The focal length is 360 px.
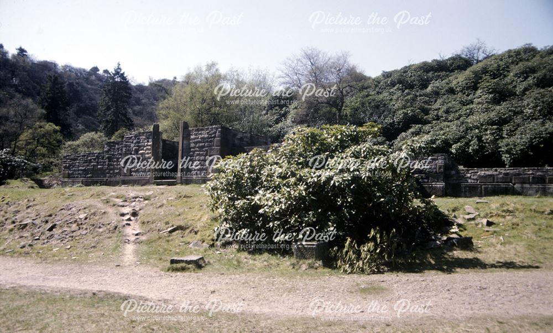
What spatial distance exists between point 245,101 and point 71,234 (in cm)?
1983

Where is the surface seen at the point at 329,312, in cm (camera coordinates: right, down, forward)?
(71, 196, 486)

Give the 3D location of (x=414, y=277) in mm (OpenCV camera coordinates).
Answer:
(2361, 1907, 6219)

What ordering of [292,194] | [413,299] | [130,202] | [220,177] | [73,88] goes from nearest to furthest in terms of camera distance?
[413,299]
[292,194]
[220,177]
[130,202]
[73,88]

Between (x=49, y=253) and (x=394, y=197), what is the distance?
29.5 ft

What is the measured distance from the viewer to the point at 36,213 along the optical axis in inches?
511

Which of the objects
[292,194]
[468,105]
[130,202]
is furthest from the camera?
[468,105]

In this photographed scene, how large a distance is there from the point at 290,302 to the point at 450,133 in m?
15.6

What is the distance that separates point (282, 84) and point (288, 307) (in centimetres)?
2712

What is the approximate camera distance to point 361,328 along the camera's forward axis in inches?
169

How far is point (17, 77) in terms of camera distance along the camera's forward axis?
1797 inches

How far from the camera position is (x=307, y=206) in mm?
8086

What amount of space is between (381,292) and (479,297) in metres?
1.32

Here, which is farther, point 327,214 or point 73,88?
point 73,88

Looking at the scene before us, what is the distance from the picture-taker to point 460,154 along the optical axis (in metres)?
17.0

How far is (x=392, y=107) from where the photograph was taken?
23.9 metres

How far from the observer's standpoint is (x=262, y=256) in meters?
8.18

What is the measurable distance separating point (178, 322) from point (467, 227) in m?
6.69

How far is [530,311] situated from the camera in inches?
181

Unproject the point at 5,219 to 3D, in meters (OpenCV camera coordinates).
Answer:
(-9.75, 1.92, 13.05)

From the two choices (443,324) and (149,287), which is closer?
(443,324)

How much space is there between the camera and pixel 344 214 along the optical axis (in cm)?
791

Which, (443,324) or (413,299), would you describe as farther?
(413,299)
